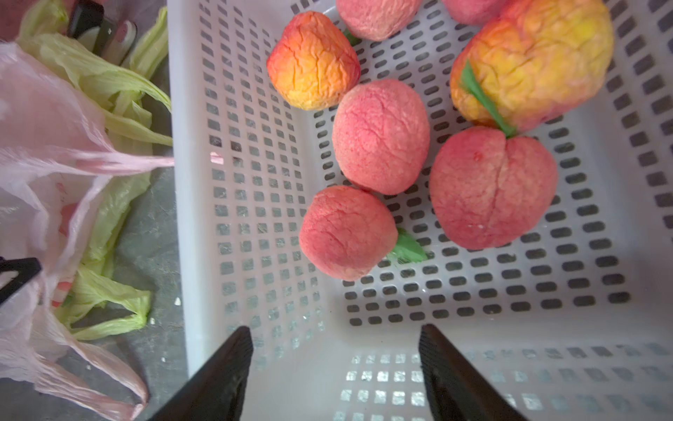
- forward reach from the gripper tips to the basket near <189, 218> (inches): 1.9
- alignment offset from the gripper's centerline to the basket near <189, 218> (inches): left: 3.1, then up: 1.0
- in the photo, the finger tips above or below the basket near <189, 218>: below
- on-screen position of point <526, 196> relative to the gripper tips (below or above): above
